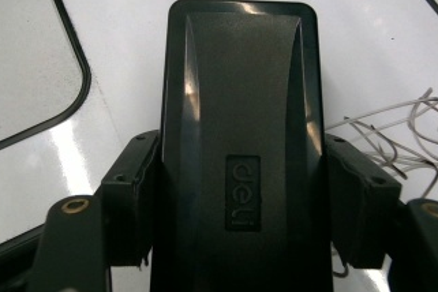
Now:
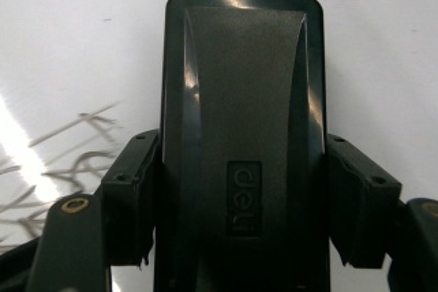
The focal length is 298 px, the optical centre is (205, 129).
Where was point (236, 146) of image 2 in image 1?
moved
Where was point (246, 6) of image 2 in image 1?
moved
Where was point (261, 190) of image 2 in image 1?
moved
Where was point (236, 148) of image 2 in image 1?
moved
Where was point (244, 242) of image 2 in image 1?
moved
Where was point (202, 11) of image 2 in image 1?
moved
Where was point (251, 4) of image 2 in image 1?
moved
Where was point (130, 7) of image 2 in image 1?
[380, 34]
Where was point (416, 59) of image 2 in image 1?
out of view
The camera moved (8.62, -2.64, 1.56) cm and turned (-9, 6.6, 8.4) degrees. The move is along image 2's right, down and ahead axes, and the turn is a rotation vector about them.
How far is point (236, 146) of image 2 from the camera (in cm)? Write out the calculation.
Match in image 1: it moved, so can't triangulate
Depth ≈ 7.4 cm
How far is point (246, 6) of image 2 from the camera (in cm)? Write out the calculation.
Match in image 1: it moved, so can't triangulate
Depth ≈ 8.2 cm
